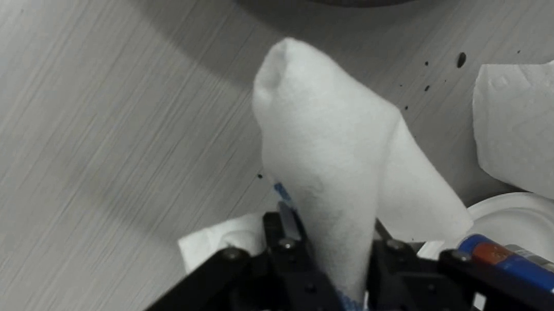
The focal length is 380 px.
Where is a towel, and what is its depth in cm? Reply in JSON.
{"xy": [351, 170], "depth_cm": 13.2}
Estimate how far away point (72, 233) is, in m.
0.288
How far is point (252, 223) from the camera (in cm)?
16.7
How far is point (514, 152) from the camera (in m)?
0.288
